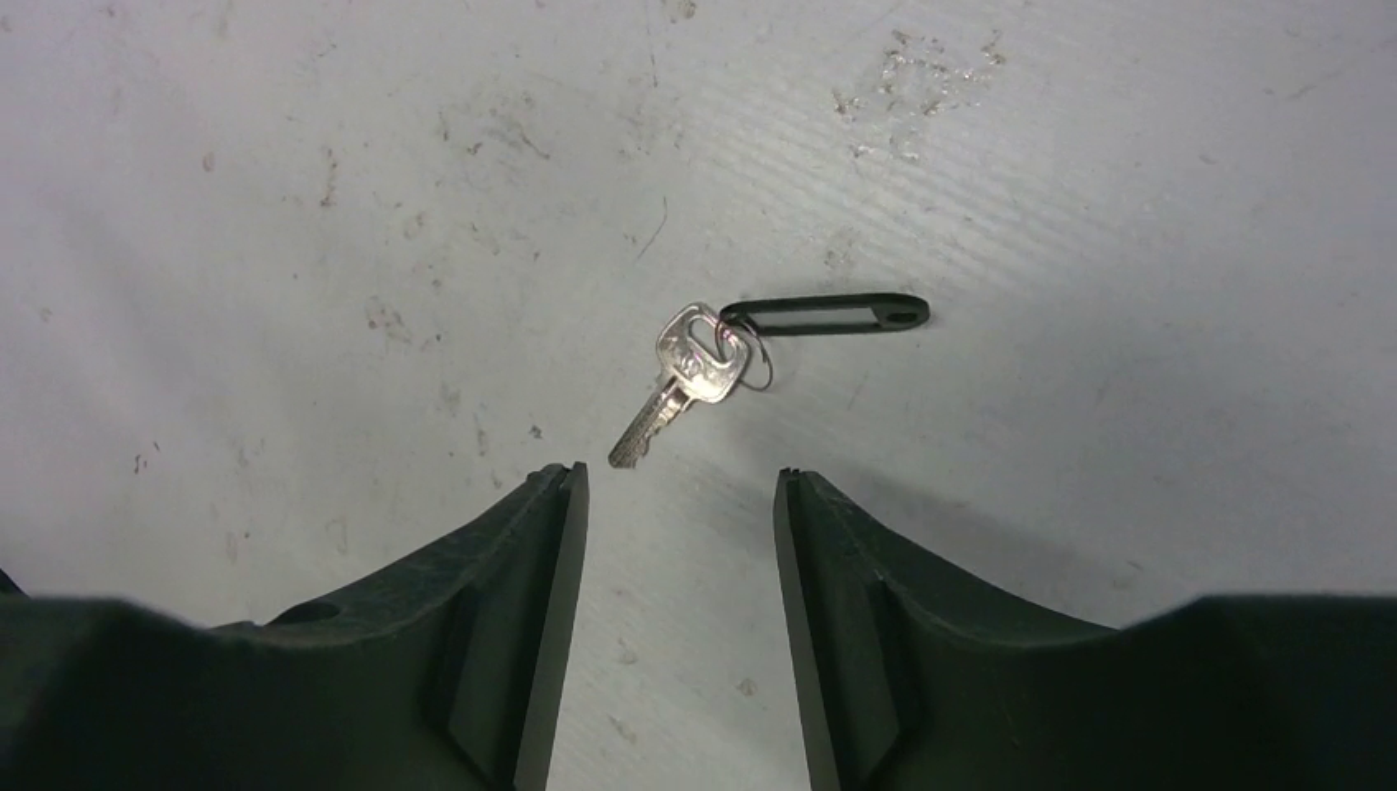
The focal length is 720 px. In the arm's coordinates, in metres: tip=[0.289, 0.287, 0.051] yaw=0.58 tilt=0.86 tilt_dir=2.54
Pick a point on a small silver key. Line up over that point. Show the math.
Small silver key: at (700, 378)
Spot straight below the gripper: (746, 449)
Gap right in the picture ~ -0.012 m
Gap up in the picture ~ 0.018 m
Picture right, in the arm's axes = (cos(yaw), sin(yaw)) = (cos(0.58), sin(0.58)) = (0.836, 0.548)
Picture up, in the arm's axes = (-sin(yaw), cos(yaw)) = (-0.548, 0.836)
Move = gap right * picture right + gap up * picture up = -0.012 * (0.836, 0.548) + 0.018 * (-0.548, 0.836) = (-0.020, 0.008) m
Goal = tip + move = (0.289, 0.287) + (-0.020, 0.008) = (0.269, 0.295) m
Distance to move = sqrt((-0.020)**2 + 0.008**2) = 0.022 m
Already lined up (within 0.02 m)? 0.022 >= 0.02, so no
